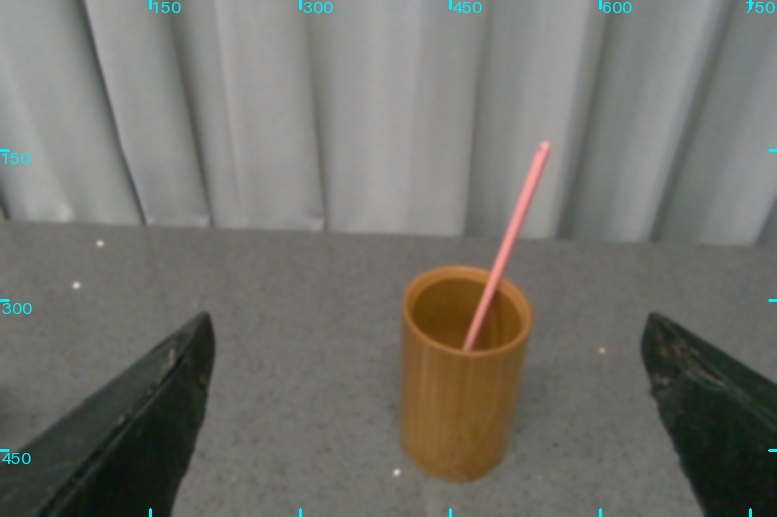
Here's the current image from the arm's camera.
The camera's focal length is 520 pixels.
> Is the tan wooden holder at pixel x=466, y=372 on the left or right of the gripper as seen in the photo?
Looks like right.
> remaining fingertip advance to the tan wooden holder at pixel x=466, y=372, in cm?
About 14.0 cm, forward only.
